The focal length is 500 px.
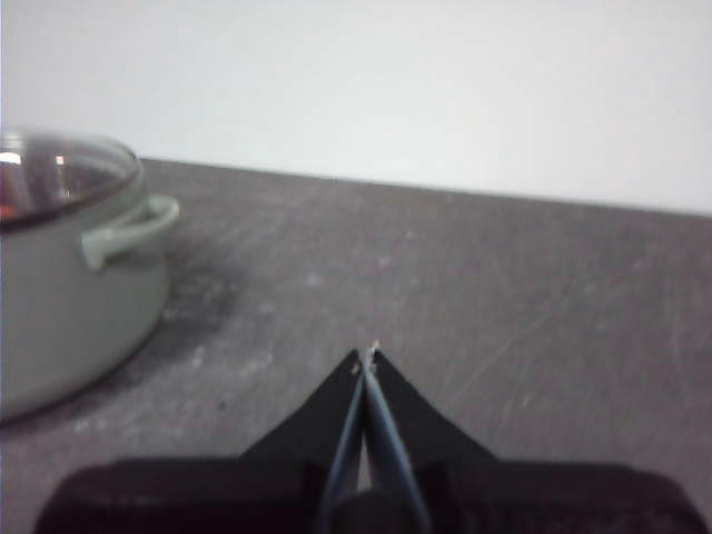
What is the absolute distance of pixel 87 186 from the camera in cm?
42.1

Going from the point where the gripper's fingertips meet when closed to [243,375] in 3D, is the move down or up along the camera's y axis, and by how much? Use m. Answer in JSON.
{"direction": "down", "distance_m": 0.056}

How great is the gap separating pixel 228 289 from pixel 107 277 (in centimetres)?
17.1

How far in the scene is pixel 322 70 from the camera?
75.5 centimetres

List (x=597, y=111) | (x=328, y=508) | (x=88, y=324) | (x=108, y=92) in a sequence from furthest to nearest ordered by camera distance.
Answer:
(x=108, y=92) > (x=597, y=111) > (x=88, y=324) > (x=328, y=508)

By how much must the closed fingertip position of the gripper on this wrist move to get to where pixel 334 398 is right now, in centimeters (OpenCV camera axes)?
(-0.6, 0.1, -3.4)

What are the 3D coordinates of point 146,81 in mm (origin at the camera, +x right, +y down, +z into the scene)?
(-356, -300, 822)

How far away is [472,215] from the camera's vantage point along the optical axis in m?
0.68

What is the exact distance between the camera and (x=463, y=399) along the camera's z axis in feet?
1.17

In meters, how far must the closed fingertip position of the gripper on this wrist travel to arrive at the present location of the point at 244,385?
0.25

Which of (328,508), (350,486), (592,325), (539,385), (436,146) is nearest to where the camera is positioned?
(328,508)

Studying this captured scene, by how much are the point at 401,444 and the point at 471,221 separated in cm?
59.9

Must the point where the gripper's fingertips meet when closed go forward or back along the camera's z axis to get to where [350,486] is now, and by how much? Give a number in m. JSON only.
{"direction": "back", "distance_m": 0.029}

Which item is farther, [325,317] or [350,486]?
[325,317]

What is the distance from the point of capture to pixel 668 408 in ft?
1.16

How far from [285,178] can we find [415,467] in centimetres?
76.5

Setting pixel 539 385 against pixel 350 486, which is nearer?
pixel 350 486

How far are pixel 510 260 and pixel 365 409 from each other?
1.556ft

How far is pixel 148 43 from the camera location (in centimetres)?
79.2

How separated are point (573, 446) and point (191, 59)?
75.7cm

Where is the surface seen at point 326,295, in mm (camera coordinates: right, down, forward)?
(-37, 29, 481)

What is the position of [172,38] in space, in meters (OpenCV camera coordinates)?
(-0.297, -0.351, 0.780)

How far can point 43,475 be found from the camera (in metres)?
0.29

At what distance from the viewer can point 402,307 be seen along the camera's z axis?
466mm

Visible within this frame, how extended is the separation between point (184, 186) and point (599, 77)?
1.981ft

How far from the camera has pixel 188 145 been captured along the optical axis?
85.8 cm

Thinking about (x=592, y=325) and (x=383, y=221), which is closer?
(x=592, y=325)
